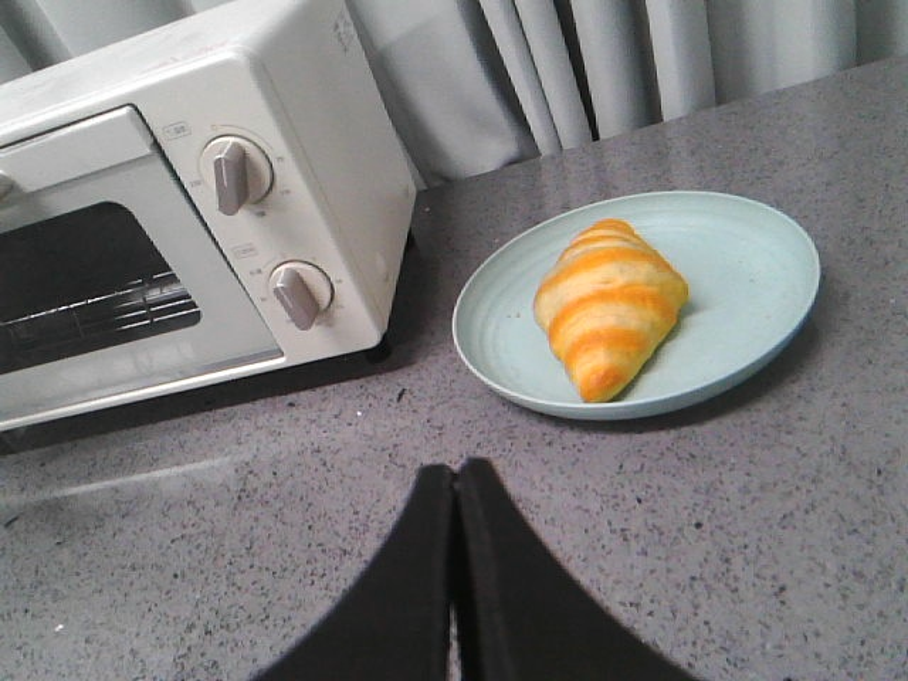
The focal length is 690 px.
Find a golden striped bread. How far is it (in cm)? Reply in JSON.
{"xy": [610, 298], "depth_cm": 35.5}
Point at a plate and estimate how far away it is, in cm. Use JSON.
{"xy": [748, 261], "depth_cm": 40.1}
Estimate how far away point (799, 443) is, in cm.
29.9
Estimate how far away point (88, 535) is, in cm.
40.3
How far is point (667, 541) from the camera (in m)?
0.282
